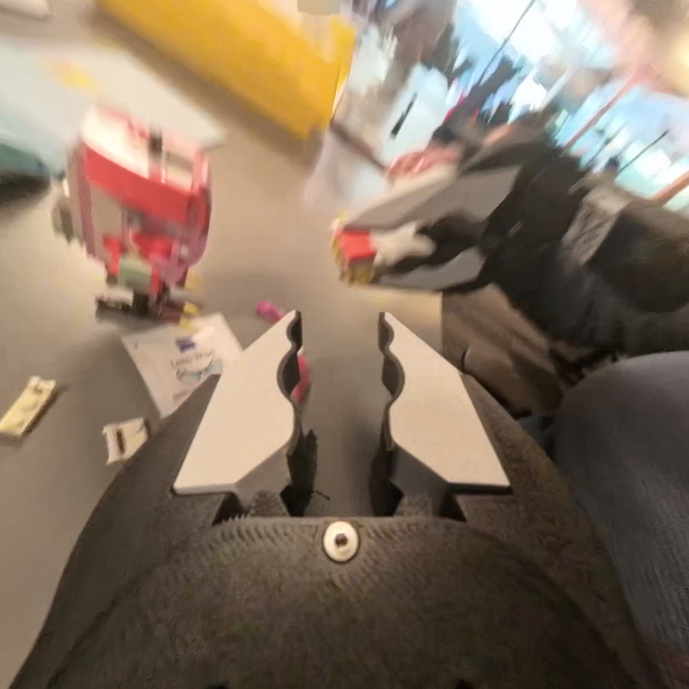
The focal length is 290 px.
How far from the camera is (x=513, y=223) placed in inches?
7.22

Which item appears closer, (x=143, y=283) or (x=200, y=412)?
(x=200, y=412)

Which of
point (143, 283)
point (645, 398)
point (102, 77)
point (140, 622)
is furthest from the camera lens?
point (102, 77)

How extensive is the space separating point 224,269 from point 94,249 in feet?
0.287

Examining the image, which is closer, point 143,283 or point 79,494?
point 79,494

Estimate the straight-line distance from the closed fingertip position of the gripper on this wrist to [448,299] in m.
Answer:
1.926

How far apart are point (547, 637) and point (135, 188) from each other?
0.524 feet

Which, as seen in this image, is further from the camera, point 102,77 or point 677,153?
point 677,153

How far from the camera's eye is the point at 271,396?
85 millimetres

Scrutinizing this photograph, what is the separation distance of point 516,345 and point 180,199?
2.377 meters

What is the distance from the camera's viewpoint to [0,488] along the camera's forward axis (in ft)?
0.344

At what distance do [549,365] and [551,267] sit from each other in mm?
2391

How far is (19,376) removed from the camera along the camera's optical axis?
0.407 feet

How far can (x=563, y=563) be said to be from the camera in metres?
0.051

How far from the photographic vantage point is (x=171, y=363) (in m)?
0.157

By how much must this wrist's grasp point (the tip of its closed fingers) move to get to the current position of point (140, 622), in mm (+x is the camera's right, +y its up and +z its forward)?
(-29, -55, -111)

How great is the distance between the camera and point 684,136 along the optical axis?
12.962ft

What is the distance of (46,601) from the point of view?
9.7 cm

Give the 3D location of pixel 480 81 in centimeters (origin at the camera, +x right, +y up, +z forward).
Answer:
(76.9, 148.7, 163.7)

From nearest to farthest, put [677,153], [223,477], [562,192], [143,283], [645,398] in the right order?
[223,477] < [143,283] < [562,192] < [645,398] < [677,153]

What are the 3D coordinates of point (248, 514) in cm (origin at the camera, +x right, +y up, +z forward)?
(-2.2, -3.9, 6.6)

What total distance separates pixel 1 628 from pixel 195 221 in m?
0.150

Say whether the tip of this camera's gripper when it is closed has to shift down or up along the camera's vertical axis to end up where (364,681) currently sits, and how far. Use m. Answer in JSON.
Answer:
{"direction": "down", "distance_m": 0.058}

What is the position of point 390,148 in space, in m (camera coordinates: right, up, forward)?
(0.096, 0.410, 0.604)

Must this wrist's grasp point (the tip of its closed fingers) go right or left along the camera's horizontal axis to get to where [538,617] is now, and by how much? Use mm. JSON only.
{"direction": "right", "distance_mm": 28}

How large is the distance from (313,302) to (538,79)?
5917mm

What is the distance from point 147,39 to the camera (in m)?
0.341
